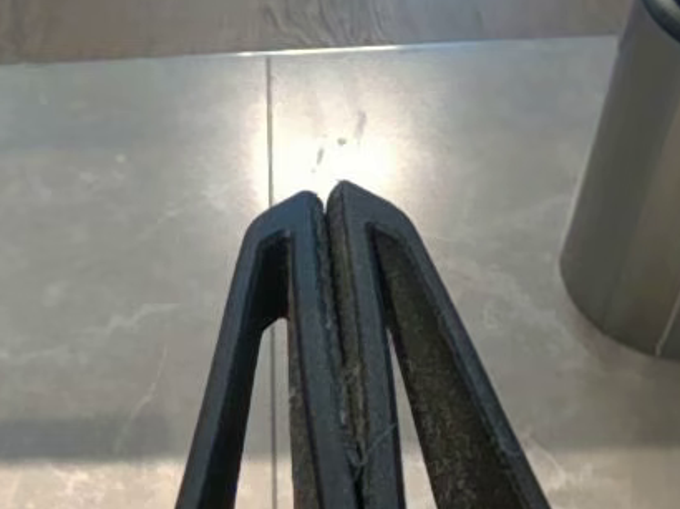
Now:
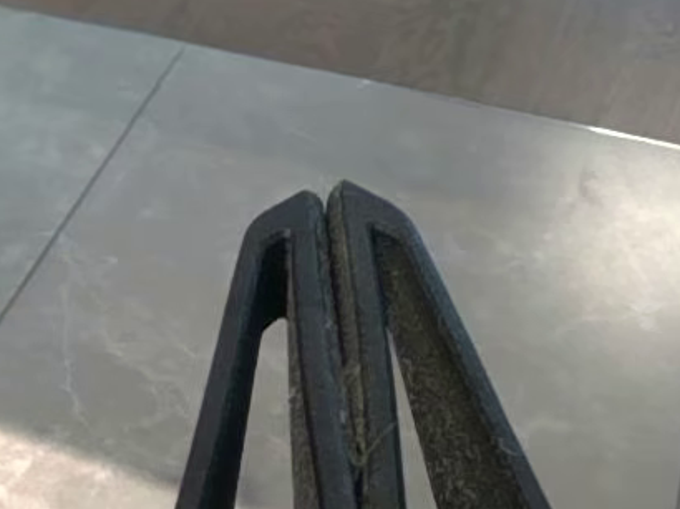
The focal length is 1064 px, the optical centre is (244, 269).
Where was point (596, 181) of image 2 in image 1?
[155, 101]
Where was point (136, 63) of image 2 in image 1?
out of view
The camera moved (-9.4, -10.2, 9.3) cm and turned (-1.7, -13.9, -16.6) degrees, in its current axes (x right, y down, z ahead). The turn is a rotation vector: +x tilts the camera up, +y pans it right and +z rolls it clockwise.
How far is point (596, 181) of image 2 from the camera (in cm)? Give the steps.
In image 1: (155, 101)
Lens distortion: small
With the camera's turn undone = (155, 101) rotated by (1.7, 13.9, 16.6) degrees = (469, 85)
Parallax in x = 469 - 596 = -127 px
Pixels from centre = 469 - 244 = 225 px
Depth = (focal length · move right - pixels from centre · move ahead) / parallax = (1064 · (-9.4) - 225 · 9.3) / (-127) = (-10001.6 - 2092.5) / (-127) = -12094.1 / (-127) = 95.2 cm
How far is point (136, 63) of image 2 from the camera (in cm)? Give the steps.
In image 1: out of view, so can't triangulate
Depth by eye ≈ 109.6 cm
